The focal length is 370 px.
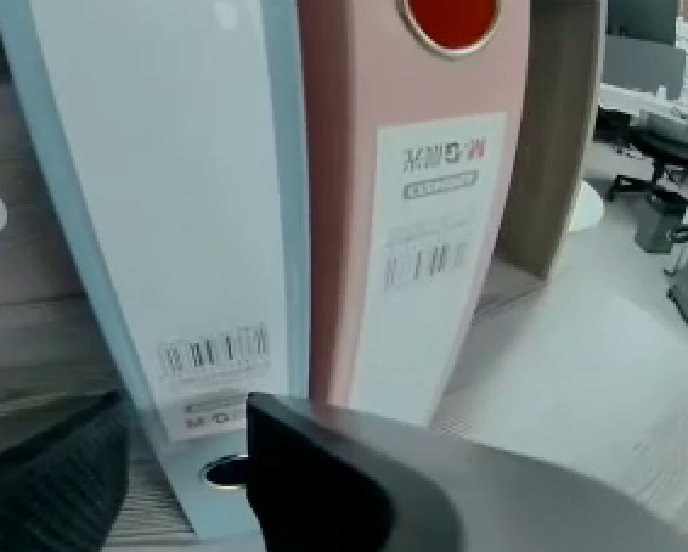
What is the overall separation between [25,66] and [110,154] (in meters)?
0.03

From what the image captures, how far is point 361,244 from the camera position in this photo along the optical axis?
9.7 cm

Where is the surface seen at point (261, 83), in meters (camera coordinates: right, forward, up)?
(-0.014, 0.066, 0.038)

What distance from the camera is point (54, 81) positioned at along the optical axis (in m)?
0.05

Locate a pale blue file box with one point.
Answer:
(132,23)

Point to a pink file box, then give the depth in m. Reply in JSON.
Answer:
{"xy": [438, 23], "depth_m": 0.074}

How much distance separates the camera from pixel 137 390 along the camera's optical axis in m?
0.10

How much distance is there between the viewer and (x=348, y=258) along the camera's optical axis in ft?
0.32

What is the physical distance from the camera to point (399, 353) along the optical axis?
5.19 inches

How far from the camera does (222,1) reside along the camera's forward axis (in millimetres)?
59

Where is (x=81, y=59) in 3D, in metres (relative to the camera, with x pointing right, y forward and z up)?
(-0.054, 0.057, 0.048)

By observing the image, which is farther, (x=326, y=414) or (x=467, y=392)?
(x=467, y=392)

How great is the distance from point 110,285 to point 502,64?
0.11 meters

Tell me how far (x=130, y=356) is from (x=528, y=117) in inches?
16.72

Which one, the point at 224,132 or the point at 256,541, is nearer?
the point at 224,132

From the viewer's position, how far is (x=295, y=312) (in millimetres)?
103

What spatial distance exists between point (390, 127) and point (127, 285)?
7.1 centimetres

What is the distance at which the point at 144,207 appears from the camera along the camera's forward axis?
2.66 inches

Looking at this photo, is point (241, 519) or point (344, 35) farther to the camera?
point (241, 519)
